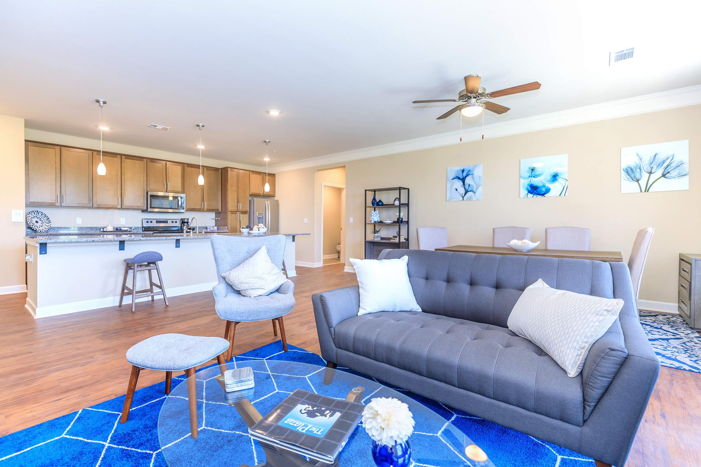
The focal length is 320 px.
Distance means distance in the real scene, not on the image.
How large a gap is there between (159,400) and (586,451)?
2147 millimetres

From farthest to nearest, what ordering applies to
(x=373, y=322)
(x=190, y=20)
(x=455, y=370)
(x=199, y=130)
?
(x=199, y=130) > (x=190, y=20) > (x=373, y=322) > (x=455, y=370)

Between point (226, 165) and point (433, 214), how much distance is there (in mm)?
5188

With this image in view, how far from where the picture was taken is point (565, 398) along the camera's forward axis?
129 cm

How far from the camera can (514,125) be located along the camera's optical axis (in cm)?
472

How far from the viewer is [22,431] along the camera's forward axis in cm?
162

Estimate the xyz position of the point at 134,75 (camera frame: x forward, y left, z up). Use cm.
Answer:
(325, 219, 161)

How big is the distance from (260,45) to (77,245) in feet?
10.4

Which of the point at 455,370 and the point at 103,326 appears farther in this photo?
the point at 103,326

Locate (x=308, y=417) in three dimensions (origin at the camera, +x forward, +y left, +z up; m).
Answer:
(1.12, 0.15, -0.64)

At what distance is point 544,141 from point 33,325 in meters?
6.49

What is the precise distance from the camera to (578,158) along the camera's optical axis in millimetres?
4277

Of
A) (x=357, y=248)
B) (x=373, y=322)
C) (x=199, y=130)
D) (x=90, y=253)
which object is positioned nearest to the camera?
(x=373, y=322)

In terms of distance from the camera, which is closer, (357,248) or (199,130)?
(199,130)

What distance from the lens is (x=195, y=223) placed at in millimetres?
7449

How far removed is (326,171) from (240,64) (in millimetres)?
4898

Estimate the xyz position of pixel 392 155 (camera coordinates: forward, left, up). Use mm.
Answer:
(6133, -798, 1497)

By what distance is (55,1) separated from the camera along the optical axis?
86.0 inches

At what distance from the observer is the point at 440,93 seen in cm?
377

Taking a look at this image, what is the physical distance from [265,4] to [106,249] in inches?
139

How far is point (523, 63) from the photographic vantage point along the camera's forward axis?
3045mm

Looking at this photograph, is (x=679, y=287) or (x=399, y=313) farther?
(x=679, y=287)

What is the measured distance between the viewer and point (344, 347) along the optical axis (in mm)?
2020
